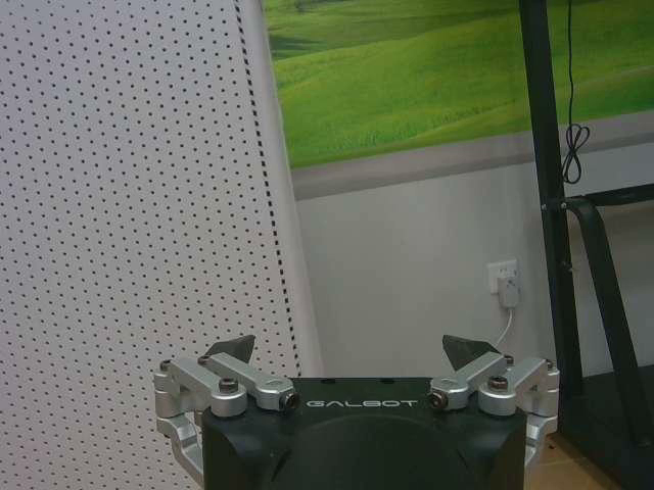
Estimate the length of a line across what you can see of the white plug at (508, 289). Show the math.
Physical size ≈ 8.4 cm
Edges: (508, 277), (508, 307)
Apparent size = 307 − 277 = 30 px
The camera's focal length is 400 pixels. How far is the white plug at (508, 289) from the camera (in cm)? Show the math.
Distance from the camera = focal length × physical size ÷ apparent size = 400 × 8.4 ÷ 30 = 112.0 cm
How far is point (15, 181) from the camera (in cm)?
55.0
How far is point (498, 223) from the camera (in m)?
1.103
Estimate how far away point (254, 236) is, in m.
0.565
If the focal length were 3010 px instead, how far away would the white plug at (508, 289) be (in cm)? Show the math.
Distance from the camera = focal length × physical size ÷ apparent size = 3010 × 8.4 ÷ 30 = 842.8 cm
